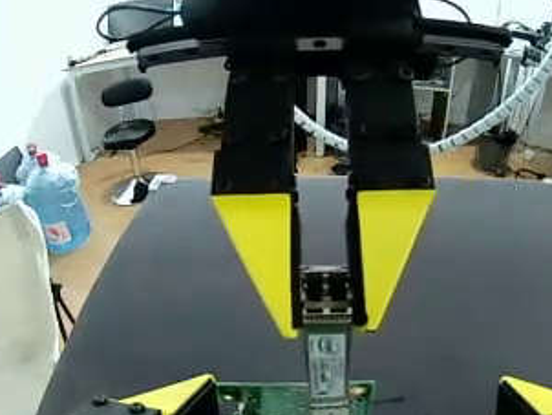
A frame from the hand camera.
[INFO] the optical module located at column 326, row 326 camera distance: 11.7 cm
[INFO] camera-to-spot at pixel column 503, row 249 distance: 41.1 cm
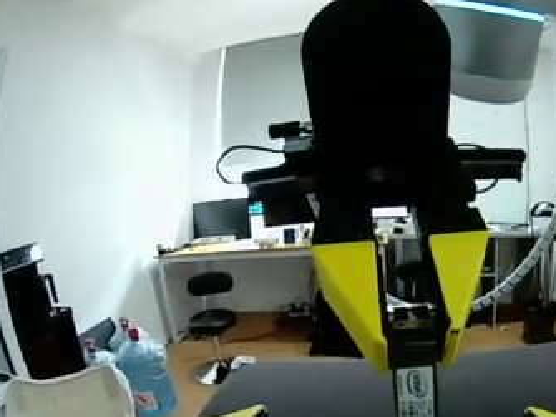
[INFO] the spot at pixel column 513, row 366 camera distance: 39.8 cm
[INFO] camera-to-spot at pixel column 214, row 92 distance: 325.5 cm
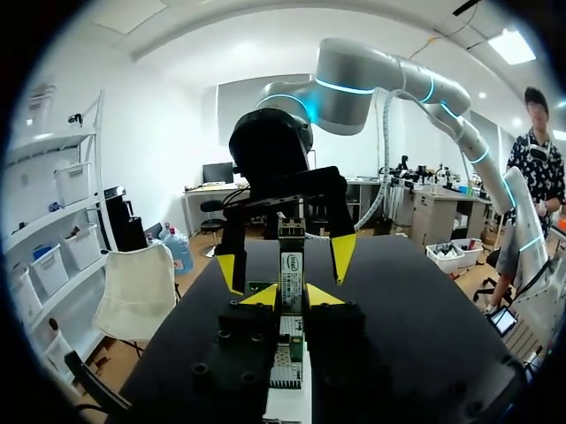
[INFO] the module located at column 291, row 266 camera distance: 10.1 cm
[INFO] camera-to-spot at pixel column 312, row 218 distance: 225.0 cm
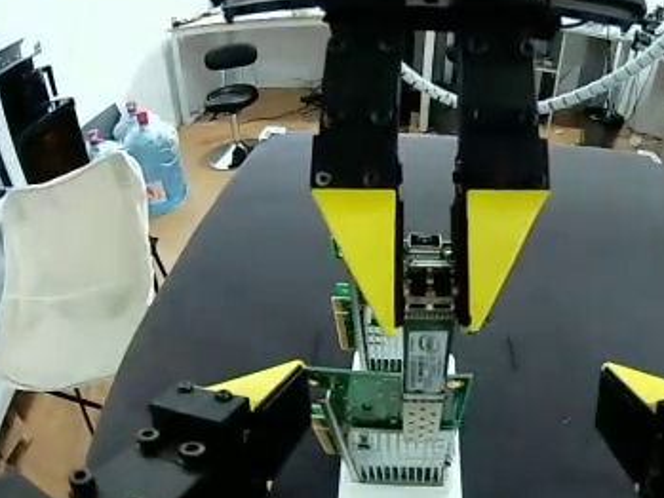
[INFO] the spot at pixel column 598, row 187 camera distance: 46.5 cm
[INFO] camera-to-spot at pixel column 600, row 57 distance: 202.0 cm
